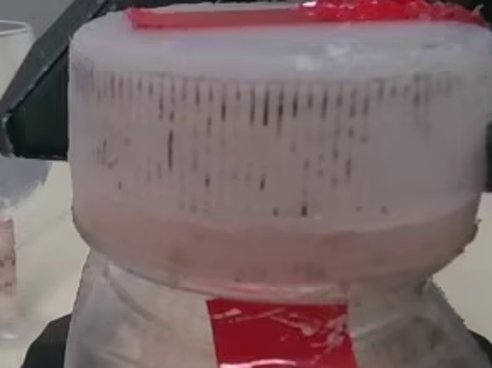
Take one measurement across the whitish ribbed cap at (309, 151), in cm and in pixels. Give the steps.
Physical size ~ 3.7 cm
Edges: (72, 145), (484, 156)
Size in pixels = sqrt((484 - 72)**2 + (156 - 145)**2) = 412 px
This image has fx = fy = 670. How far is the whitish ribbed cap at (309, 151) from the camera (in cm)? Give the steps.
Distance from the camera = focal length * physical size / size in pixels = 670 * 3.7 / 412 = 6.0 cm
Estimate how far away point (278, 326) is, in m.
0.060
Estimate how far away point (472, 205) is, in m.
0.062
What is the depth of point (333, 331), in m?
0.060
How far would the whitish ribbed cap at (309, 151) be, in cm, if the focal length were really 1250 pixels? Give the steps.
Distance from the camera = focal length * physical size / size in pixels = 1250 * 3.7 / 412 = 11.2 cm
